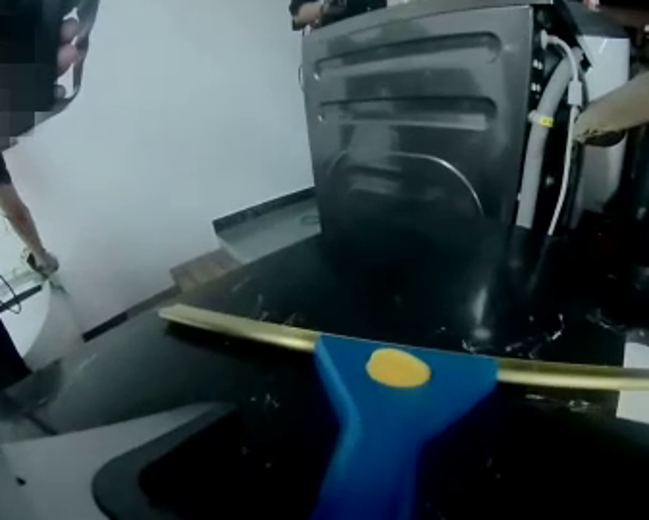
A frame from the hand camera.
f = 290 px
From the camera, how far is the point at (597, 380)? 0.098 metres
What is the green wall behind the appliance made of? The wall is white, not green; its material is unclear.
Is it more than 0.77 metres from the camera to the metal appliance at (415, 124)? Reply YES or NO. NO
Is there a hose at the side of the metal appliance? Yes, a pale hose runs along its right side.
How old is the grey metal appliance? Can't tell from the photo.
